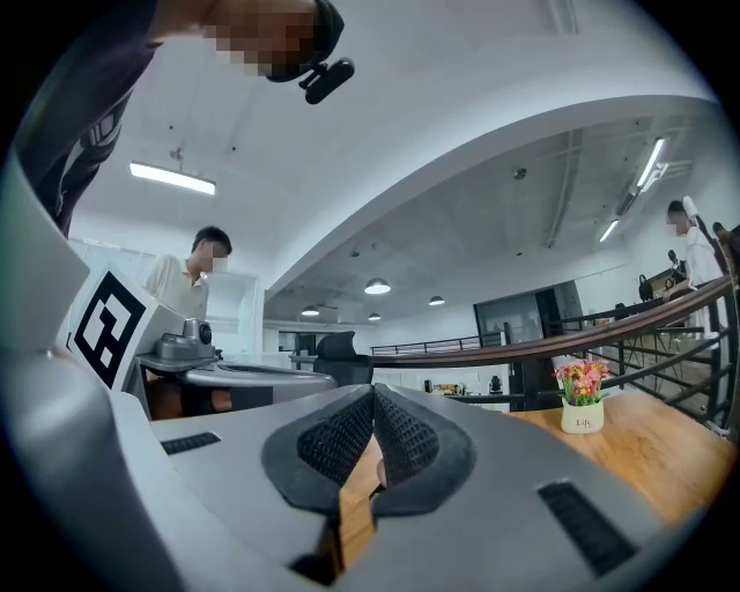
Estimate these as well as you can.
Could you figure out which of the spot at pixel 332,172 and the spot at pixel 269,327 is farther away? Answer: spot at pixel 269,327
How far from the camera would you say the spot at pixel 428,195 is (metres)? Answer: 2.89
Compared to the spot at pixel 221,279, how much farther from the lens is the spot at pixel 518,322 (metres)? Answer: 2.20
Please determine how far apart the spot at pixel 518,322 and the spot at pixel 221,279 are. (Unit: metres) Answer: 8.57
